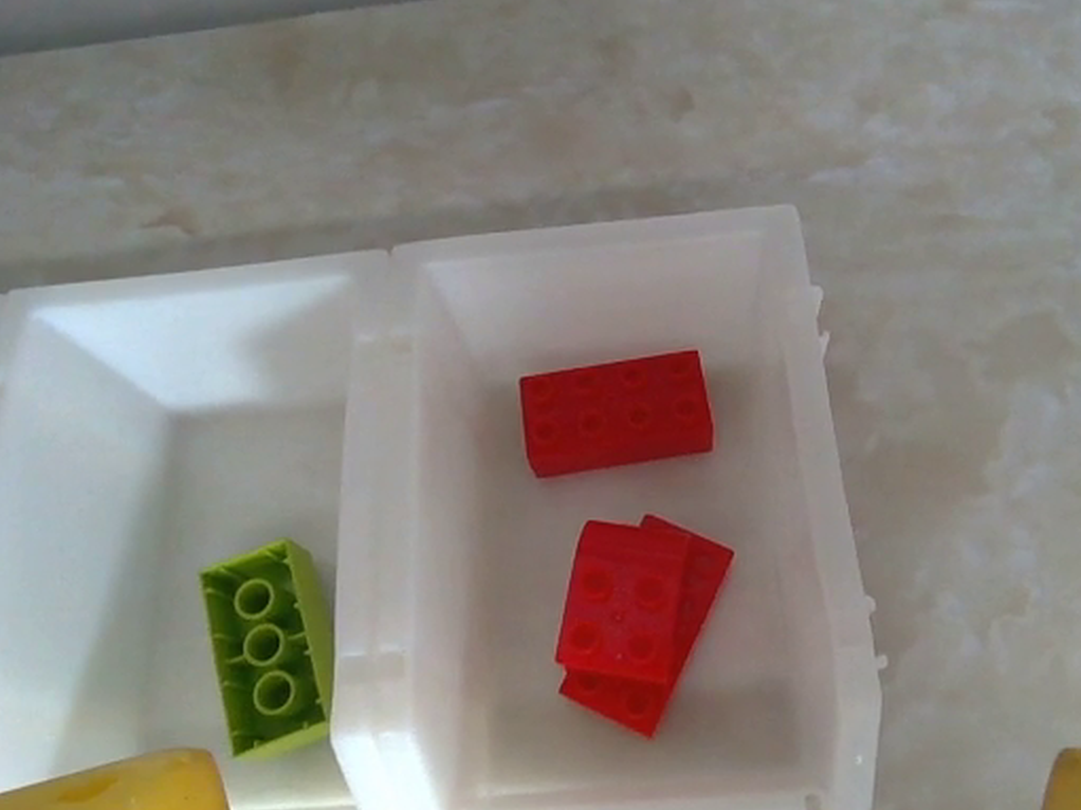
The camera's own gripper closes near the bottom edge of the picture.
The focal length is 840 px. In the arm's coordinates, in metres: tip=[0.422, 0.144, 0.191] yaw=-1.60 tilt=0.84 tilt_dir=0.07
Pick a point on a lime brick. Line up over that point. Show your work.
Lime brick: pixel (265, 643)
Going straight down, the gripper lands at: (690, 806)
Error right in the image ≈ -0.138 m
Error up in the image ≈ 0.050 m
Image right, in the arm's axes = (cos(yaw), sin(yaw)) = (cos(-1.60), sin(-1.60)) = (-0.029, -1.000)
Image up, in the arm's axes = (-sin(yaw), cos(yaw)) = (1.000, -0.029)
Move = error right * image right + error up * image up = -0.138 * (-0.029, -1.000) + 0.050 * (1.000, -0.029) = (0.054, 0.137) m
Target = tip + move = (0.422, 0.144) + (0.054, 0.137) = (0.476, 0.281) m
Distance to move = sqrt(0.054^2 + 0.137^2) = 0.147 m
Lined up before the move (within 0.02 m)? 0.147 >= 0.02, so no
